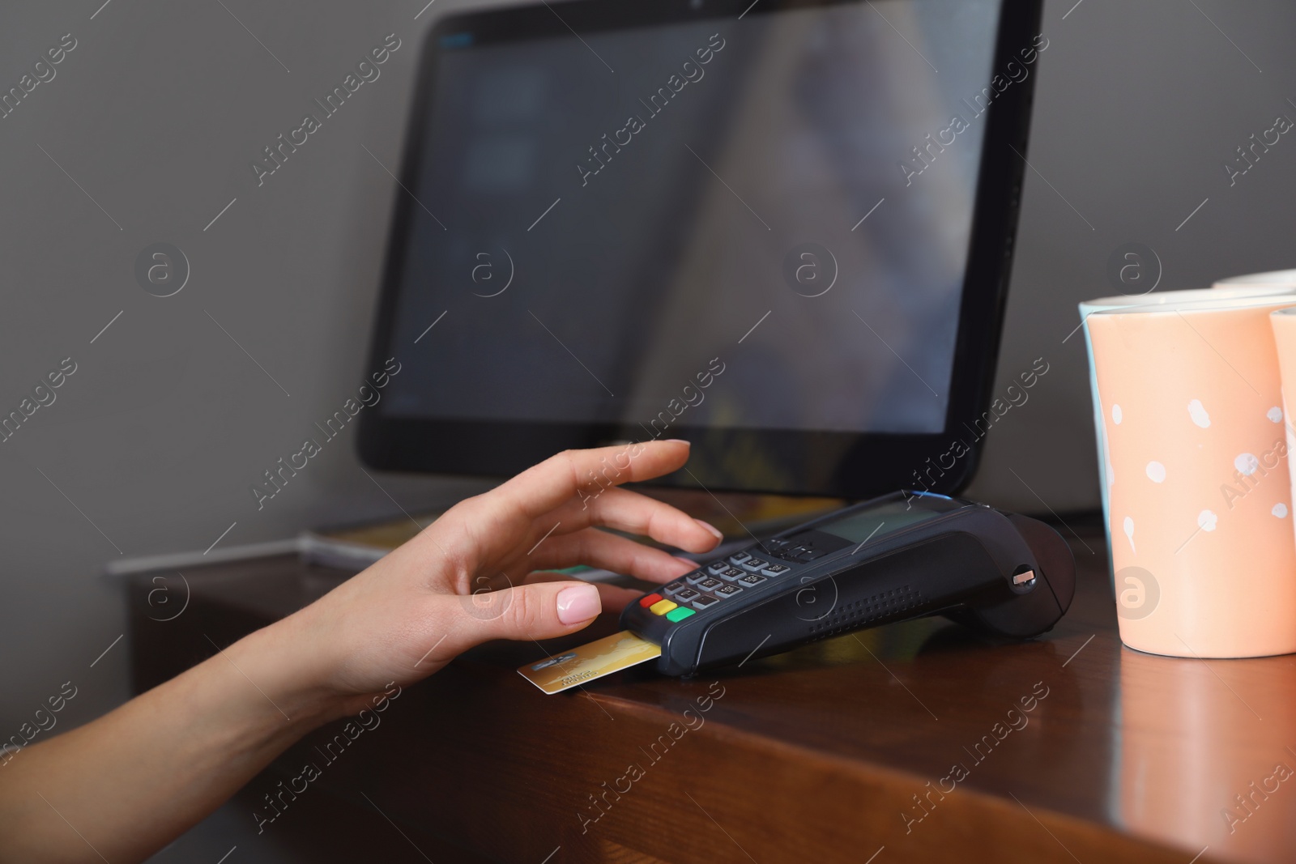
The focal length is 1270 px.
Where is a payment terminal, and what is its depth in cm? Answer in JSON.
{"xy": [862, 582], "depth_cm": 44.1}
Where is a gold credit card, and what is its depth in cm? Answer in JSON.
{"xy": [590, 662], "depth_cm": 44.8}
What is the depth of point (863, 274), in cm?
61.6
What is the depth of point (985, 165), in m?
0.580
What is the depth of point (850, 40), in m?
0.633
